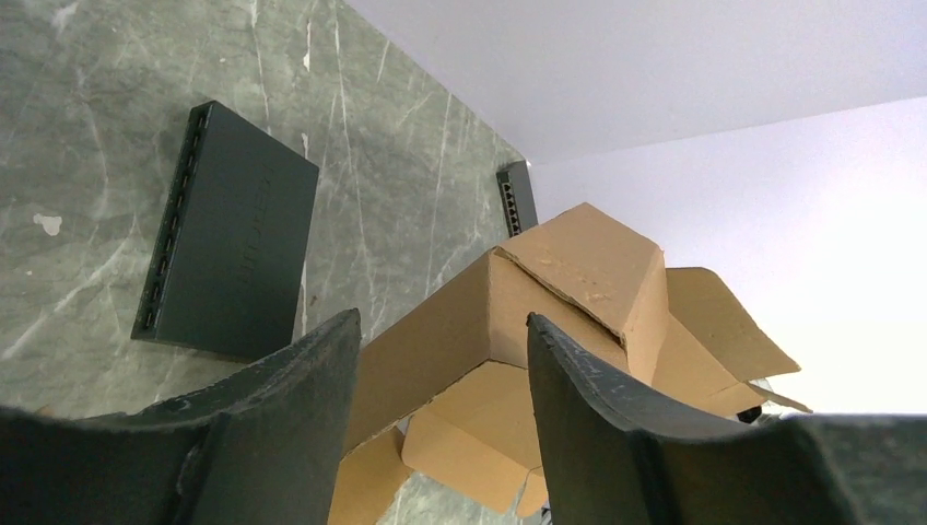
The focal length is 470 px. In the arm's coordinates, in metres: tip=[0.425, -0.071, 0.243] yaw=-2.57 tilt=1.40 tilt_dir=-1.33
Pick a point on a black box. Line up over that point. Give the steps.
Black box: pixel (220, 294)
Where the gripper would land: (74, 353)
Offset right in the picture ≈ 0.060 m
Offset up in the picture ≈ 0.043 m
Picture right, in the arm's axes = (cos(yaw), sin(yaw)) = (cos(-2.57), sin(-2.57)) = (-0.841, -0.541)
Picture up, in the arm's axes = (-sin(yaw), cos(yaw)) = (0.541, -0.841)
Move = offset right * picture right + offset up * picture up = 0.060 * (-0.841, -0.541) + 0.043 * (0.541, -0.841) = (-0.027, -0.069) m
Goal = tip + move = (0.425, -0.071) + (-0.027, -0.069) = (0.398, -0.140) m
Distance to move = sqrt((-0.027)^2 + (-0.069)^2) = 0.074 m
Lined up before moving (within 0.02 m)? 0.074 >= 0.02, so no
